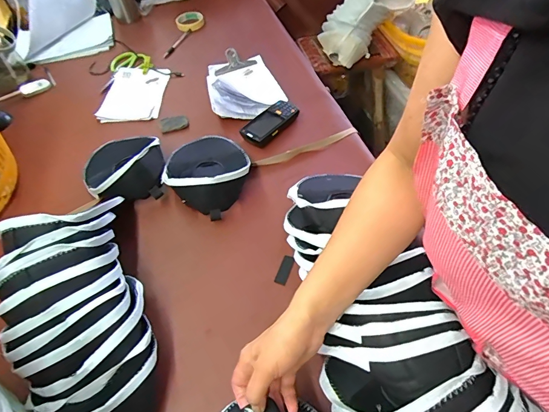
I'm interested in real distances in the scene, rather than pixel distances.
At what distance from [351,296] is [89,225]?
407mm

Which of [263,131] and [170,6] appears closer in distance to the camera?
[263,131]

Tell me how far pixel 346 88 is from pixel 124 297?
4.815 ft

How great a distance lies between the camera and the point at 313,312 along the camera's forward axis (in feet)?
1.409

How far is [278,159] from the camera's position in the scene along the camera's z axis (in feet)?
2.617

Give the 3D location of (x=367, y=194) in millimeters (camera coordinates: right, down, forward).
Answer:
(107, -14, 429)

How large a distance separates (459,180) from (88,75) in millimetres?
1106

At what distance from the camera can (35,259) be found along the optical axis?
51.1cm

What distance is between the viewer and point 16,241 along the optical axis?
1.832 feet

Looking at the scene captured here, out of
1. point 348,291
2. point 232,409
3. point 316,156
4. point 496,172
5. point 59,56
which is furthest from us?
point 59,56

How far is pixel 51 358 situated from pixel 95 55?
0.952 metres

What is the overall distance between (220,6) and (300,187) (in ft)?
2.728

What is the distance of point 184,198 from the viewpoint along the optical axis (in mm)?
712

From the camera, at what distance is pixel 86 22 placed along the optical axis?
1.230 metres

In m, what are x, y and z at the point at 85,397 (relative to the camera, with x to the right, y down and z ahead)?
(-0.229, 0.231, 0.452)

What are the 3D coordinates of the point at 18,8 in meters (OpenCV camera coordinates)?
(-0.865, -0.666, 1.263)

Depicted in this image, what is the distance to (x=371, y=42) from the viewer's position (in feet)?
4.308

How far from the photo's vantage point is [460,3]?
22.5 cm

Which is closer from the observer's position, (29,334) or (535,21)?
(535,21)

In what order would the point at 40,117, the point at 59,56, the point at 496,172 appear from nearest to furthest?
the point at 496,172 → the point at 40,117 → the point at 59,56

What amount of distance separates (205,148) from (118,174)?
0.194 metres

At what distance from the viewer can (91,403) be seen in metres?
0.452

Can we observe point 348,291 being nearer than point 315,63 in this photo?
Yes
